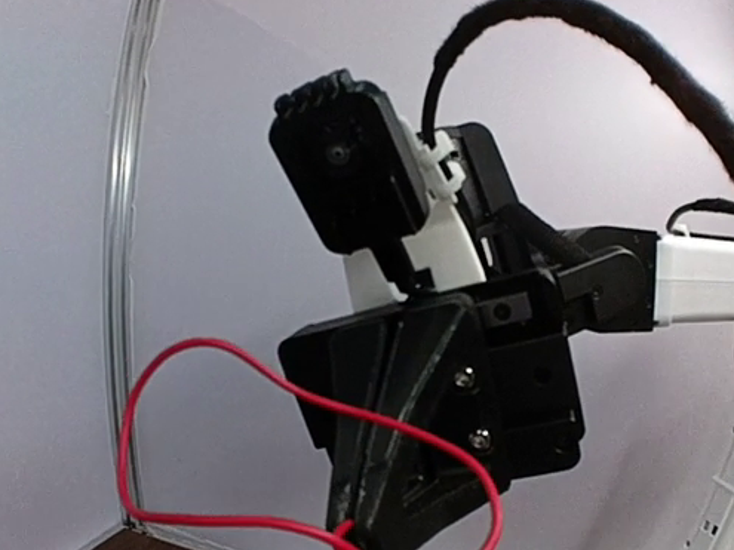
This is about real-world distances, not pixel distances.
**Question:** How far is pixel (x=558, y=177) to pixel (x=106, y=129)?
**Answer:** roughly 64.5 cm

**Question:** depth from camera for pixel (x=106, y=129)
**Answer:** Roughly 67.8 cm.

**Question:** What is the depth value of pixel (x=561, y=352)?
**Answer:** I'd say 15.7 cm.

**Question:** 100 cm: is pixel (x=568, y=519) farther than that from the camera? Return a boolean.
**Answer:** False

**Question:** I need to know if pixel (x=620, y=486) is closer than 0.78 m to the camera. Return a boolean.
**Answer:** True

